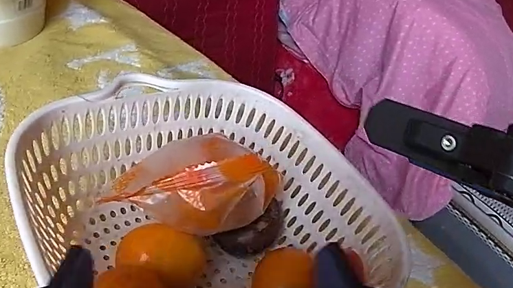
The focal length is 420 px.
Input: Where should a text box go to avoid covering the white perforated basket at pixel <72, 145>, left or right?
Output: right
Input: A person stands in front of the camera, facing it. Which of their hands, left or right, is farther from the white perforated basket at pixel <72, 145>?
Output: left
